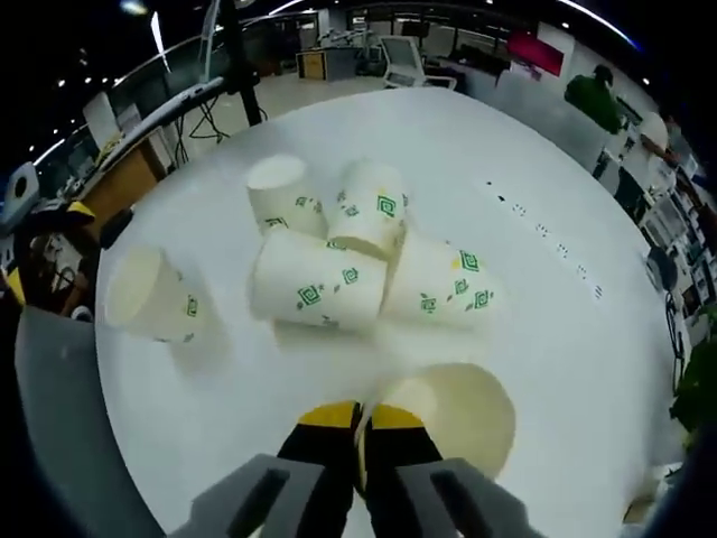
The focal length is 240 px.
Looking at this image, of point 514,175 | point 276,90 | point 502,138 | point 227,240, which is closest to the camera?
point 227,240

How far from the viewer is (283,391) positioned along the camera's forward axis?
0.529 ft

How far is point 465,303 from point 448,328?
0.05m

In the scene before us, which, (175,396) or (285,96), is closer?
(175,396)

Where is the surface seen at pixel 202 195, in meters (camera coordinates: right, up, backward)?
(-0.243, 0.138, -0.285)

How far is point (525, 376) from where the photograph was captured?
0.532ft

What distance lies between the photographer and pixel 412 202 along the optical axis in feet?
0.86

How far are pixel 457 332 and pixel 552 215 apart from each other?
0.946ft

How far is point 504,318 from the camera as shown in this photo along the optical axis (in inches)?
7.46

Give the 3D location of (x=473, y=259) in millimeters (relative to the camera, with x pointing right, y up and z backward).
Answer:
(78, 17, -148)

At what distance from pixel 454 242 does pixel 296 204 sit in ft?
0.53

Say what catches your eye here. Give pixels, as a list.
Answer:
- single cup (151, 297)

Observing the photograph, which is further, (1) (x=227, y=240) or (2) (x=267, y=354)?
(1) (x=227, y=240)

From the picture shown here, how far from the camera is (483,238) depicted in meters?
0.24

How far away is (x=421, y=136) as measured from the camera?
1.186ft

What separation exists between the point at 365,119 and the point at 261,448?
54.4 cm

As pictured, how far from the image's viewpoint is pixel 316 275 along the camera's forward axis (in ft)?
0.46

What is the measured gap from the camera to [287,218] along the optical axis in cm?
17.6
